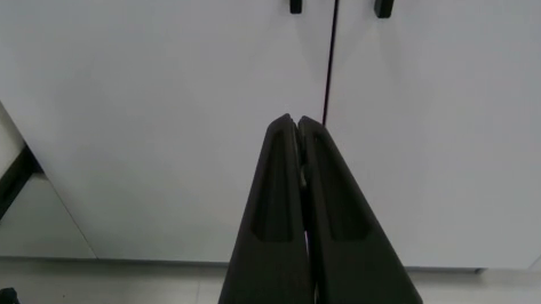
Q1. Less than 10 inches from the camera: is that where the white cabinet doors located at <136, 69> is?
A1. No

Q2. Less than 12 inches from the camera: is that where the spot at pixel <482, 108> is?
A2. No

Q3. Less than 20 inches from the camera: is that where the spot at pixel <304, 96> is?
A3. Yes

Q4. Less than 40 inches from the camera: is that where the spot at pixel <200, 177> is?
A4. Yes

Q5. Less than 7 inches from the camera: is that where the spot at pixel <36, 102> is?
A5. No

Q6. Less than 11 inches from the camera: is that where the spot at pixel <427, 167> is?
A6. No

